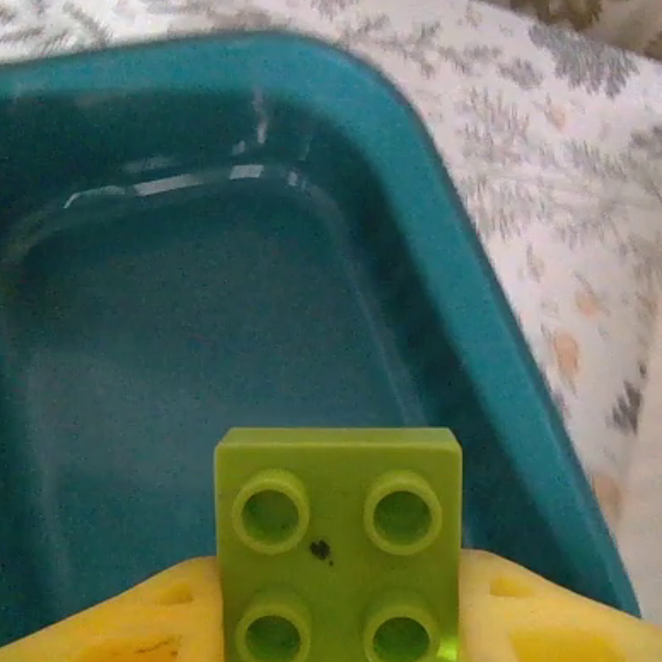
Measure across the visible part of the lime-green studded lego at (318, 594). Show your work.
Actual size ≈ 2.9 cm
Opposite edges: (222, 594), (458, 594)
Size in the image = 458 − 222 = 236 px
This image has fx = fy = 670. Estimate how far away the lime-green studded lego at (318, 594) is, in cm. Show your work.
Distance = focal length × actual size ÷ size in the image = 670 × 2.9 ÷ 236 = 8.2 cm
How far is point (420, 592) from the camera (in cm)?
8.1
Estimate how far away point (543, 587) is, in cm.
8.1
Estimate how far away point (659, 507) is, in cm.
22.3
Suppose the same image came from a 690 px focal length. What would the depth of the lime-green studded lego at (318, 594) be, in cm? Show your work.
Distance = focal length × actual size ÷ size in the image = 690 × 2.9 ÷ 236 = 8.5 cm
